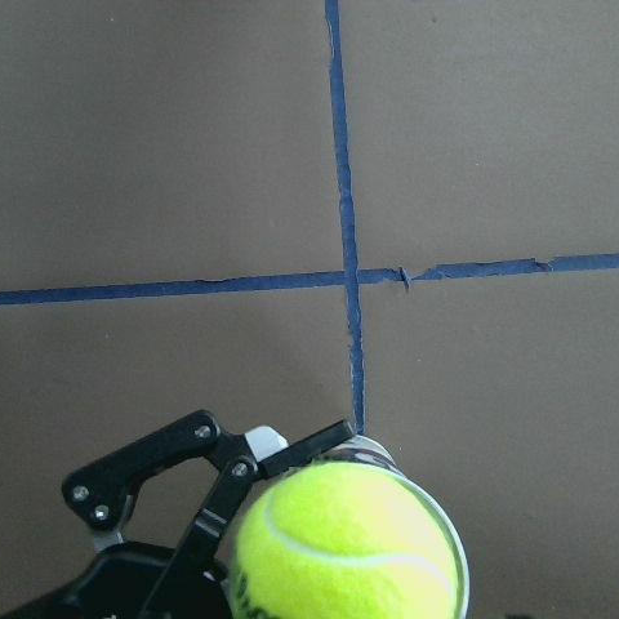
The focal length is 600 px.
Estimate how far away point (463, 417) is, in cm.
40.2
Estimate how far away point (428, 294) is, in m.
0.41
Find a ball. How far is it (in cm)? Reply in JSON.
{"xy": [341, 542], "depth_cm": 14.5}
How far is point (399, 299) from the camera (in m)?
0.41
